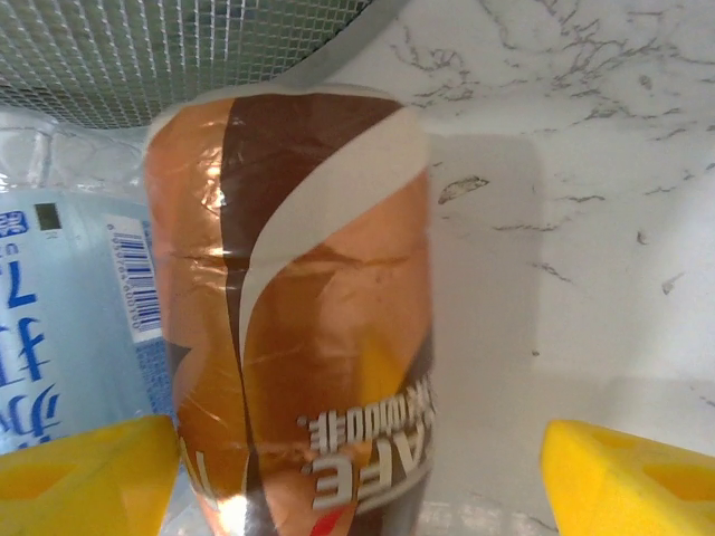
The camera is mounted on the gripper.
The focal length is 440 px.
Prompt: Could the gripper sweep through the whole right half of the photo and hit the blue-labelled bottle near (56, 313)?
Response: No.

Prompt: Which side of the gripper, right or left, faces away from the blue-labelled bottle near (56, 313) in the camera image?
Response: Right.

